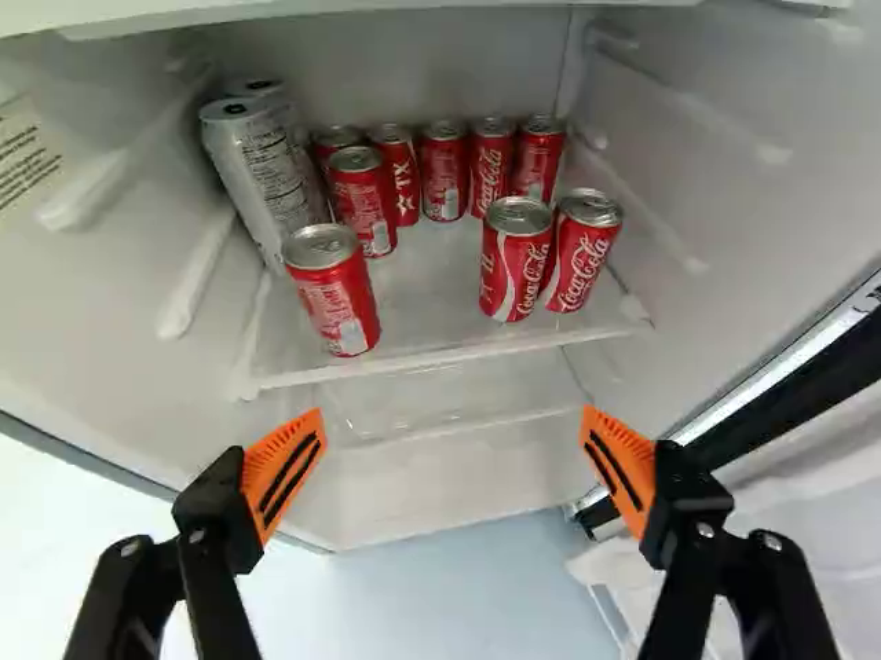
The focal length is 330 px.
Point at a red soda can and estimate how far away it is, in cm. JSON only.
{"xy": [325, 264], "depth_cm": 22.7}
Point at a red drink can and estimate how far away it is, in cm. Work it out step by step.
Location: (442, 145)
Endpoints: (421, 171), (467, 171)
Span in pixels = 467 - 421 = 46 px
True span: about 5.4 cm
Depth = focal length * true span / span in pixels = 330 * 5.4 / 46 = 38.7 cm
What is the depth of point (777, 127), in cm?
19.1
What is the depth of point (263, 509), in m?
0.13
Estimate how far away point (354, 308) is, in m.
0.26
